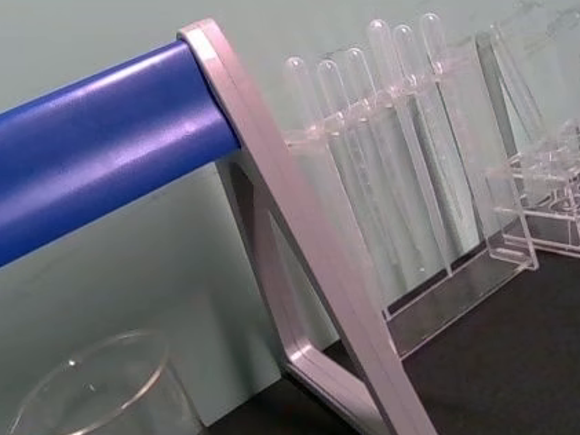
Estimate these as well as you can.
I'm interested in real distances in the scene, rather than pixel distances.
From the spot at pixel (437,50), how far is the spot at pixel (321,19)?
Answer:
13.2 centimetres
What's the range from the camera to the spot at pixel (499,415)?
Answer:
39.4 centimetres
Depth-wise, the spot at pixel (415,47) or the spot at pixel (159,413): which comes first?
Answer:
The spot at pixel (159,413)
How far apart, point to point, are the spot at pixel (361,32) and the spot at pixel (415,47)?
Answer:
6.0 centimetres
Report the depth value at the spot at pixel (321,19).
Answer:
50.9 centimetres
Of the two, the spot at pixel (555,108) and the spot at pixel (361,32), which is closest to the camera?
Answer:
The spot at pixel (361,32)
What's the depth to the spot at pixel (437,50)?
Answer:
55.8 centimetres
